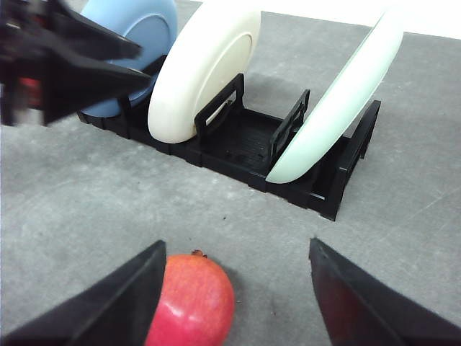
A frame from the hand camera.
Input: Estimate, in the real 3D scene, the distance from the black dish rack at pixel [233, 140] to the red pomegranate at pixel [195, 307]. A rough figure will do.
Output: 10 in
